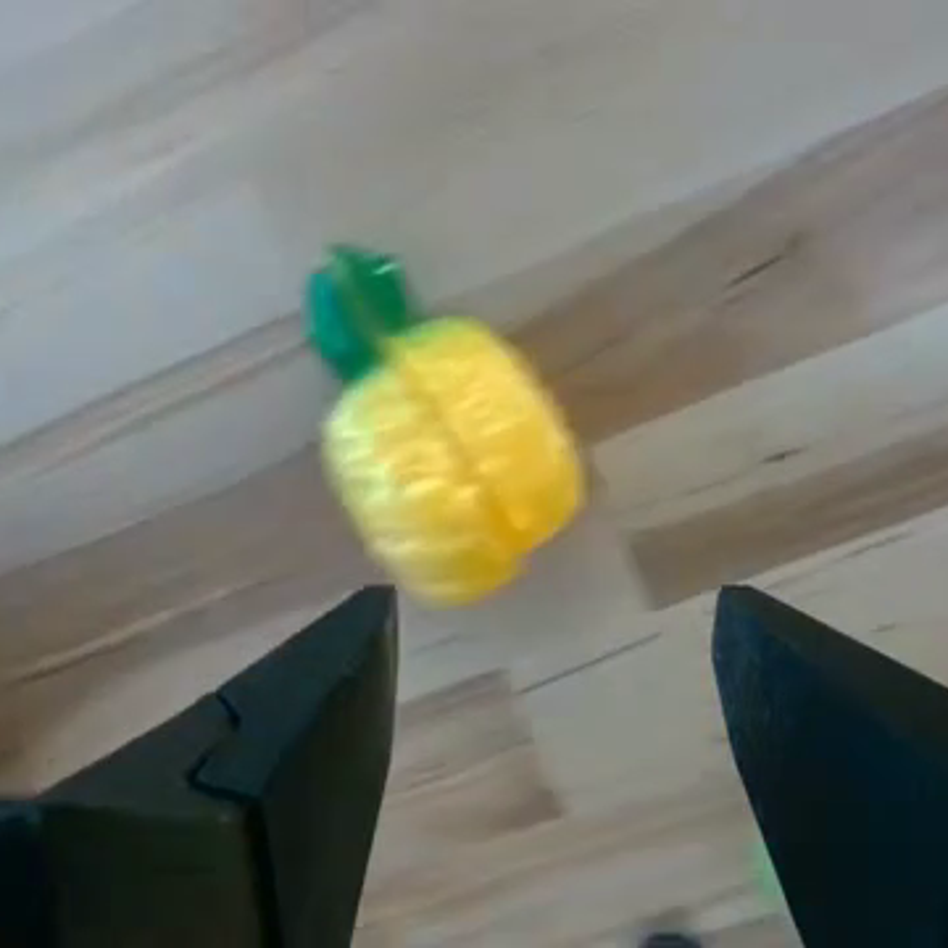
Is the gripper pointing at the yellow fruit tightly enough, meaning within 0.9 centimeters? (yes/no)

No

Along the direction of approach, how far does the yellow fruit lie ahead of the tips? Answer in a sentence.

The gripper's remaining advance to be level with the yellow fruit is 6.0 centimeters.

